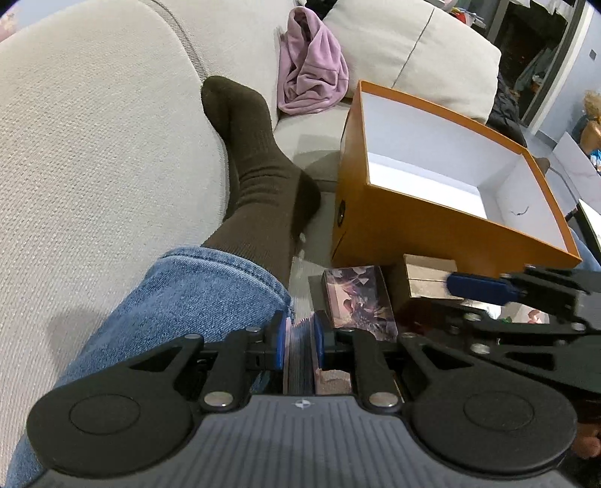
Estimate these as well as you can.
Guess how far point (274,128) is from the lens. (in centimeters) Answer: 46.0 centimeters, roughly.
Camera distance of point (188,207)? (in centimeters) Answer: Around 23.9 centimeters.
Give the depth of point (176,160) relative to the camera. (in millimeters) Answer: The camera is 220 millimeters from point (176,160).
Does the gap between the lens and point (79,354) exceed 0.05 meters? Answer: yes
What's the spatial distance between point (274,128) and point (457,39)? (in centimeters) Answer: Roughly 48.9 centimeters.
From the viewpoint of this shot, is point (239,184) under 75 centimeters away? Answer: yes
